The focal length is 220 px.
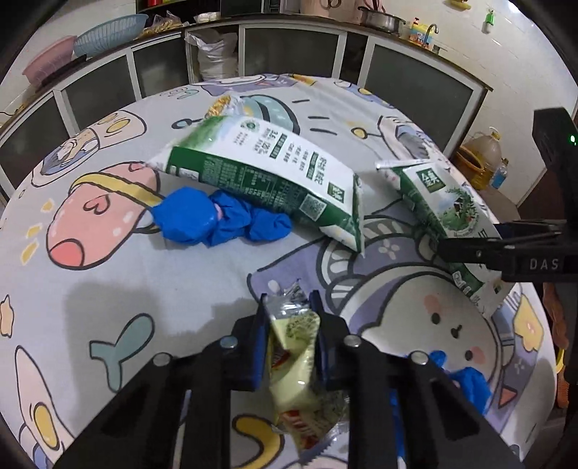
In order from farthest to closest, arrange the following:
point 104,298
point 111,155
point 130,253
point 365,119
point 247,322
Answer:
point 365,119
point 111,155
point 130,253
point 104,298
point 247,322

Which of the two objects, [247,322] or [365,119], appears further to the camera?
[365,119]

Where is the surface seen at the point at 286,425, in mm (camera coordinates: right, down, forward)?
(-1, 74, 69)

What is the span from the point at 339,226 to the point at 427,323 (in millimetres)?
99

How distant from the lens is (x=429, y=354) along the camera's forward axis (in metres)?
0.12

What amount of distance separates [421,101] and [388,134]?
0.93 metres

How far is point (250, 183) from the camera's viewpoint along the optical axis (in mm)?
138

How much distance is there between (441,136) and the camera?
0.88 metres

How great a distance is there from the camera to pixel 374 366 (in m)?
0.06

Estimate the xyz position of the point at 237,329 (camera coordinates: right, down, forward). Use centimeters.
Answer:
(-2.2, 3.6, 8.8)

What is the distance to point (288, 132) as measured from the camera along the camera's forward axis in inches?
6.29

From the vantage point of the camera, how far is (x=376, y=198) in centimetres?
19.5

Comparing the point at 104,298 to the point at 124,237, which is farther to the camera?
the point at 124,237

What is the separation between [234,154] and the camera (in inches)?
5.09

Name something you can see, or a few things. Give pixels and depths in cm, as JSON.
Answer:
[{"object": "yellow snack wrapper", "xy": [296, 364], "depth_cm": 7.7}, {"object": "crumpled blue glove", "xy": [217, 220], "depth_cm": 13.8}, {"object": "cartoon-print cloth", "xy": [108, 281], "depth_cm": 12.4}]

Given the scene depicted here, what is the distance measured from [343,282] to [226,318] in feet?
0.26

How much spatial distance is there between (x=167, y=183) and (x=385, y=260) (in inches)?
7.97

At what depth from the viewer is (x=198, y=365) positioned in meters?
0.06
